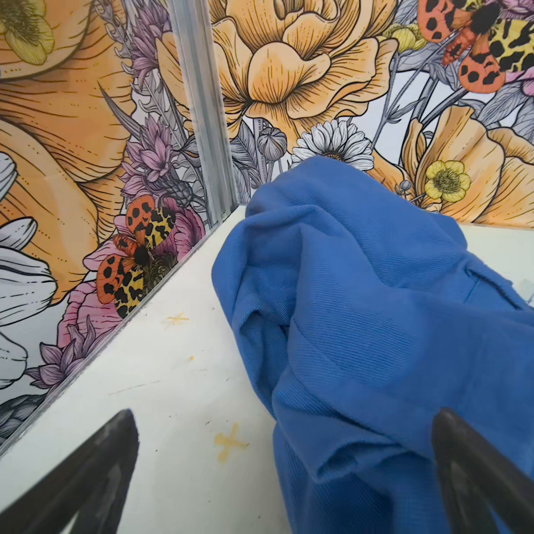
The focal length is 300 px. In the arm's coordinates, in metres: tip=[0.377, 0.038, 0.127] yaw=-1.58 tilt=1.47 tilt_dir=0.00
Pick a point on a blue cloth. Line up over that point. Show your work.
Blue cloth: at (381, 329)
Where the gripper would land: below the image
Gap right in the image ≈ 0.049 m
Gap up in the image ≈ 0.059 m
Image right, in the arm's axes = (cos(yaw), sin(yaw)) = (cos(-1.58), sin(-1.58)) = (-0.009, -1.000)
Image up, in the arm's axes = (-sin(yaw), cos(yaw)) = (1.000, -0.009)
Move = gap right · image right + gap up · image up = 0.049 · (-0.009, -1.000) + 0.059 · (1.000, -0.009) = (0.059, -0.050) m
Goal = tip + move = (0.377, 0.038) + (0.059, -0.050) = (0.436, -0.012) m
Distance to move = √(0.059² + (-0.050)²) = 0.077 m
Lined up before the move (within 0.02 m)? 0.077 ≥ 0.02, so no
